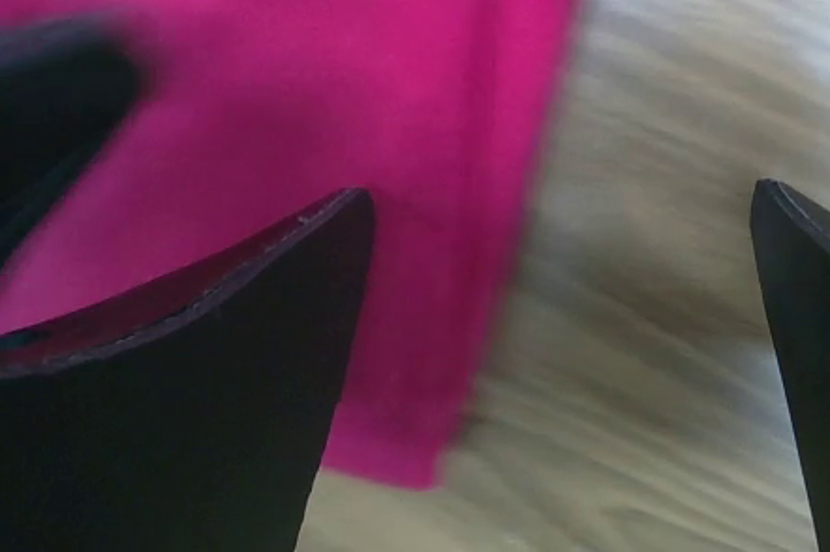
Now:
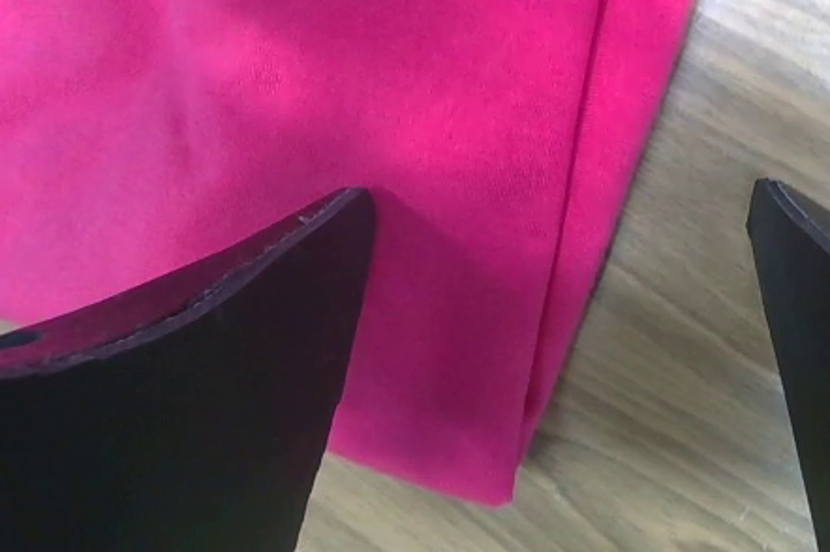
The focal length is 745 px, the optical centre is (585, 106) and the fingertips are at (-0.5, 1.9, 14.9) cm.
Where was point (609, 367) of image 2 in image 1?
[526, 344]
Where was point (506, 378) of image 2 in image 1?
[426, 357]
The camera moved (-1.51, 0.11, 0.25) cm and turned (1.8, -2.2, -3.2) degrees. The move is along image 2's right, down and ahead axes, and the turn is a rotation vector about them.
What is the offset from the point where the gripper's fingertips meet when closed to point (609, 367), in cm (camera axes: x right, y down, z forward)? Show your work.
Match in image 1: (526, 344)
Lens distortion: small
Corrected for the turn = (526, 344) rotated by (-1.8, 2.2, 3.2) degrees = (540, 366)
Disparity in x = 540 - 609 = -69 px
Pixels from centre = 540 - 585 = -45 px
Depth = (focal length · move right - pixels from centre · move ahead) / disparity = (745 · (-1.51) - (-45) · 0.25) / (-69) = (-1124.95 - (-11.25)) / (-69) = -1113.7 / (-69) = 16.1 cm
Right of the camera = (x - centre x) · depth / focal length = (609 - 585) · 16.1 / 745 = 0.5 cm
Down from the camera = (y - centre y) · depth / focal length = (367 - 106) · 16.1 / 745 = 5.6 cm
From the fingertips = (right, down, depth) - fingertips = (0.5, 5.6, 16.1) - (-0.5, 1.9, 14.9) = (1.0, 3.7, 1.2) cm
Would closing now pinch that exact spot? no
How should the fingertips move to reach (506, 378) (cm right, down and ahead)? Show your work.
Match in image 1: (426, 357)
Lens distortion: small
Corrected for the turn = (426, 357) rotated by (-1.8, 2.2, 3.2) degrees = (440, 373)
Disparity in x = 440 - 506 = -66 px
Pixels from centre = 440 - 585 = -145 px
Depth = (focal length · move right - pixels from centre · move ahead) / disparity = (745 · (-1.51) - (-145) · 0.25) / (-66) = (-1124.95 - (-36.25)) / (-66) = -1088.7 / (-66) = 16.5 cm
Right of the camera = (x - centre x) · depth / focal length = (506 - 585) · 16.5 / 745 = -1.7 cm
Down from the camera = (y - centre y) · depth / focal length = (378 - 106) · 16.5 / 745 = 6.0 cm
From the fingertips = (right, down, depth) - fingertips = (-1.7, 6.0, 16.5) - (-0.5, 1.9, 14.9) = (-1.2, 4.1, 1.6) cm
Would closing now pinch that exact spot? no
